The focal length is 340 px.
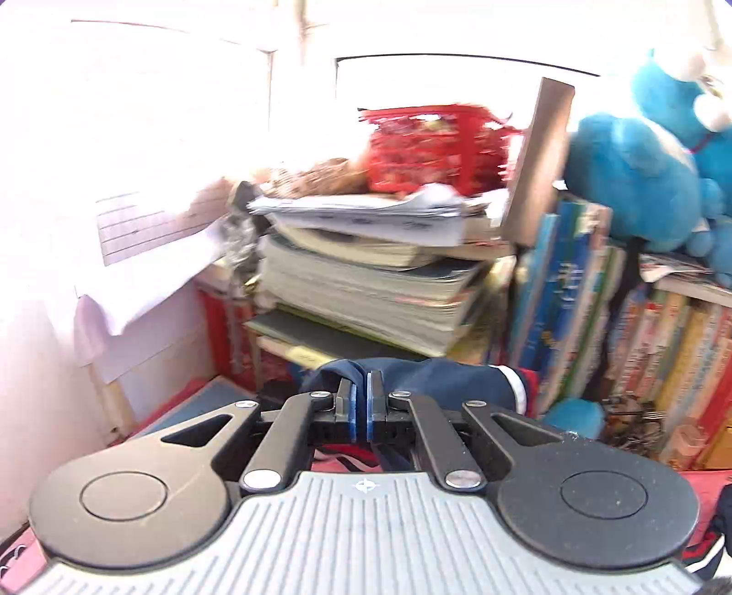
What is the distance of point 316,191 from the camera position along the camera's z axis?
0.334 meters

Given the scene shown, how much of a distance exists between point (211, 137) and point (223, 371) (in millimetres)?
334

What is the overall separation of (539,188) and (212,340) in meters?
0.438

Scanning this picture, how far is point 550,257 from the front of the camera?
25.9 centimetres

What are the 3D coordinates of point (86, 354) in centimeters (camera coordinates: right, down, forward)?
(-30.8, 6.0, 27.9)

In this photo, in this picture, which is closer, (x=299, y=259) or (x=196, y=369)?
(x=299, y=259)

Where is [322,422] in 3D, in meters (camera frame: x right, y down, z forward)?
(-0.013, 0.035, 0.093)

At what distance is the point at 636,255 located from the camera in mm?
250

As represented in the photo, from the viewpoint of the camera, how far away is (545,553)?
0.117 feet

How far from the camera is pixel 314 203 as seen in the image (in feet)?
0.898

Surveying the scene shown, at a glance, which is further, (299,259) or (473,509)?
(299,259)

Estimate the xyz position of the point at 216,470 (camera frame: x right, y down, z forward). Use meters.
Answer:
(-0.032, 0.036, 0.061)

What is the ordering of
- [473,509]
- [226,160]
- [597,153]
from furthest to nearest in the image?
[226,160] → [597,153] → [473,509]

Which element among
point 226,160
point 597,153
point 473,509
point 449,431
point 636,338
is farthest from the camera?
point 226,160

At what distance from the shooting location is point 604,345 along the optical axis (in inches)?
11.47

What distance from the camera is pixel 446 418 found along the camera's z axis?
89 millimetres

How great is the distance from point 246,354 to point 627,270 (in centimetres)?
44.7

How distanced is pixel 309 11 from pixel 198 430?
2.165ft

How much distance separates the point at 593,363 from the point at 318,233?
30.6 centimetres

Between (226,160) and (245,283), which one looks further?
(226,160)

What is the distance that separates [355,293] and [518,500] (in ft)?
0.775

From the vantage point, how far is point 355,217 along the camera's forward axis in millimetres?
269

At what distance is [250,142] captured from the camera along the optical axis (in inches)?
18.50
